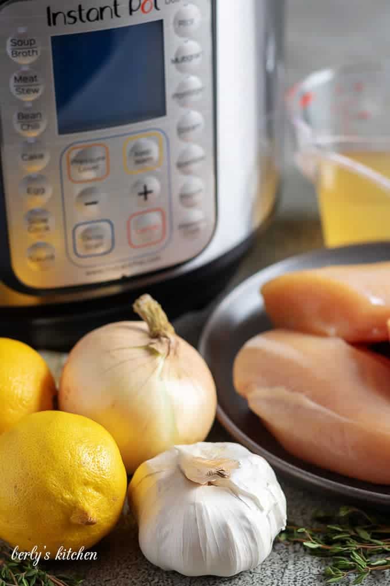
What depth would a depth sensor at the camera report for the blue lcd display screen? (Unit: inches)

26.5 inches

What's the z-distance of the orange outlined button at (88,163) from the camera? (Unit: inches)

27.1 inches

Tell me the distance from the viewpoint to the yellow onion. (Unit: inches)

25.2 inches

